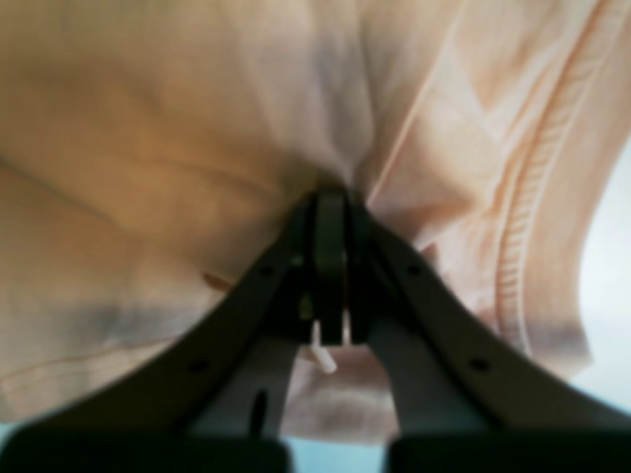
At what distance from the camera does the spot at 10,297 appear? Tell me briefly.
Roughly 120 millimeters from the viewpoint.

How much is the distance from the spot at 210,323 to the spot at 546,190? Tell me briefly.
Close to 91 millimeters.

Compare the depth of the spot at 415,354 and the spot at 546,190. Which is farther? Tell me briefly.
I'd go with the spot at 546,190.

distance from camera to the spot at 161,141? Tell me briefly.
Roughly 99 millimeters.

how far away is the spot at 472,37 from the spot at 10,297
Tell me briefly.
It comes to 152 millimeters.

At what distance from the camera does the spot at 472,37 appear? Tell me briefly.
It's 80 millimeters away.

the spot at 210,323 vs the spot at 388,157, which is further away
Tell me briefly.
The spot at 388,157 is farther.

